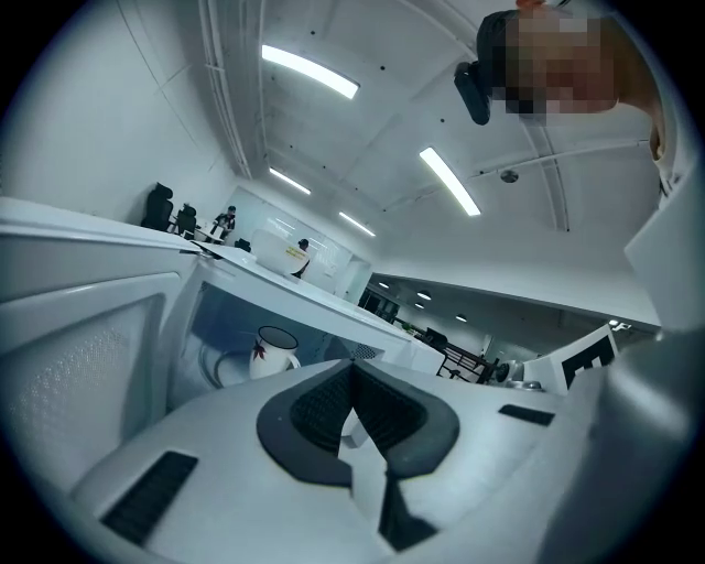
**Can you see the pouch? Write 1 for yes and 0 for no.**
0

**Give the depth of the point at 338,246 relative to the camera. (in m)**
~5.39 metres

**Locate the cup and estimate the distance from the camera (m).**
273,356, 0.24 metres

